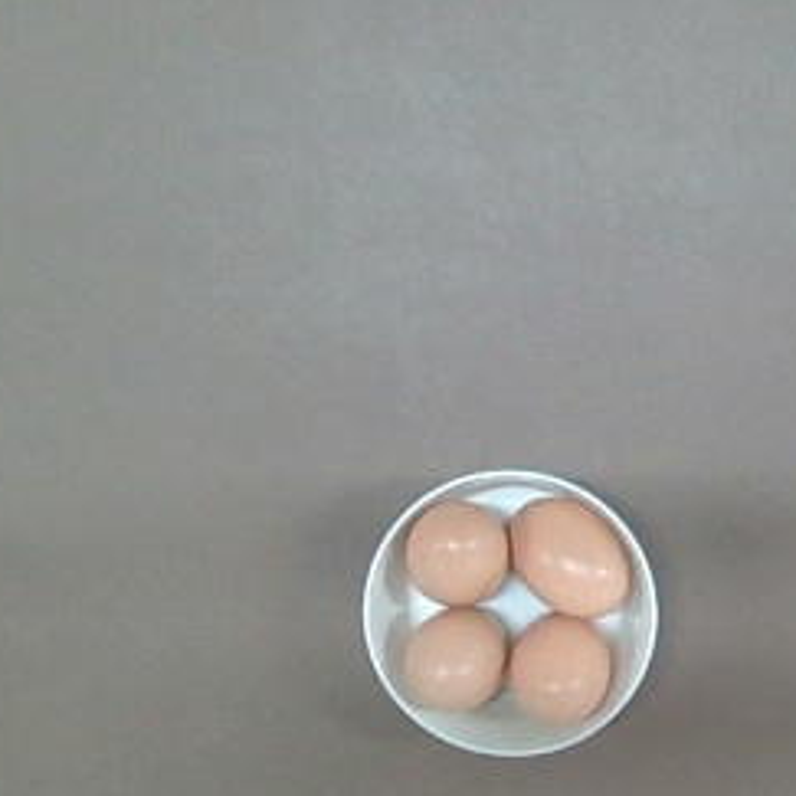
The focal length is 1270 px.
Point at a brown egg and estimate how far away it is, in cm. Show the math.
Position in the image: (568, 555)
Edges: (522, 509), (617, 604)
Size in pixels = √((617 - 522)² + (604 - 509)²) = 134 px
Physical size ≈ 5.6 cm
Depth = focal length × physical size / size in pixels = 1270 × 5.6 / 134 = 53.1 cm
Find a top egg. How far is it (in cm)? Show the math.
Position in the image: (460, 538)
Edges: (456, 502), (456, 604)
Size in pixels = 604 - 502 = 102 px
Physical size ≈ 4.1 cm
Depth = focal length × physical size / size in pixels = 1270 × 4.1 / 102 = 51.0 cm
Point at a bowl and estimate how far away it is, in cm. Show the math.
Position in the image: (496, 728)
Edges: (365, 612), (656, 612)
Size in pixels = 656 - 365 = 291 px
Physical size ≈ 12.1 cm
Depth = focal length × physical size / size in pixels = 1270 × 12.1 / 291 = 52.8 cm
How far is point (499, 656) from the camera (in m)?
0.523
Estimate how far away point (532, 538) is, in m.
0.523
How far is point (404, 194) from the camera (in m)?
0.536
